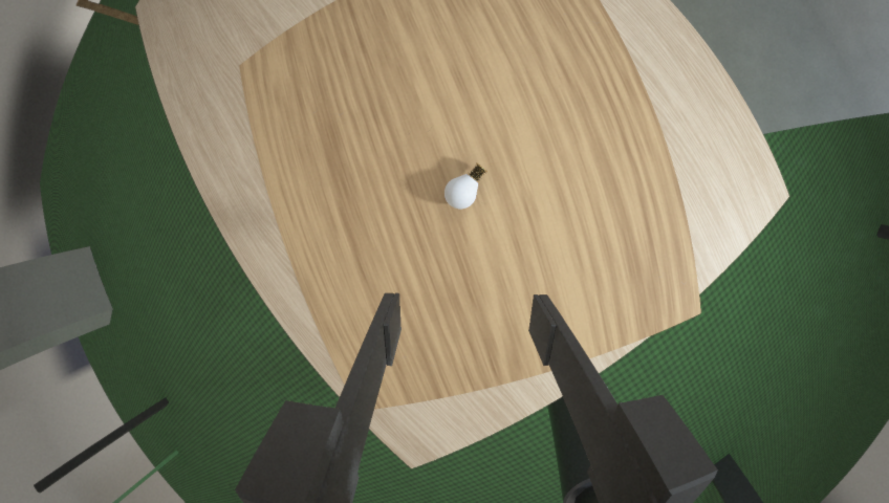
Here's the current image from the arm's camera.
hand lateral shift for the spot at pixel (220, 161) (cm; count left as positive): +27.3
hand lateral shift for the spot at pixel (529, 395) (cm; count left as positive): -7.1
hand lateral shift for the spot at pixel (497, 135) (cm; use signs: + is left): -3.1
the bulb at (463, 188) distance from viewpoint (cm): 23.8
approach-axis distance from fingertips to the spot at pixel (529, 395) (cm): 9.5
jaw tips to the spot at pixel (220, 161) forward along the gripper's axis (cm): 17.7
